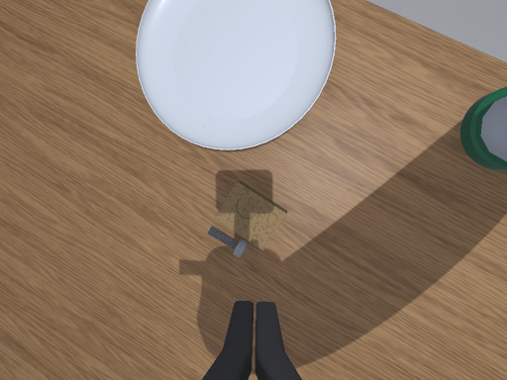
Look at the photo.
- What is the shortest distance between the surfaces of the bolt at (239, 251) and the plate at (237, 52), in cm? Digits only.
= 10.0
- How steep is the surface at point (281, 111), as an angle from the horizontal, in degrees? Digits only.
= 15
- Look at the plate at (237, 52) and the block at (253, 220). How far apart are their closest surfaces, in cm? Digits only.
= 3.9
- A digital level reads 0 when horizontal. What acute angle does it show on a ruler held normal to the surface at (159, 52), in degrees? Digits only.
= 74
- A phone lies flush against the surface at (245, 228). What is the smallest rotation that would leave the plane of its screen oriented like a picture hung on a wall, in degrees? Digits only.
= 90
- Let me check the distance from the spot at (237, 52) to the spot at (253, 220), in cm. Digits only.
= 21.5
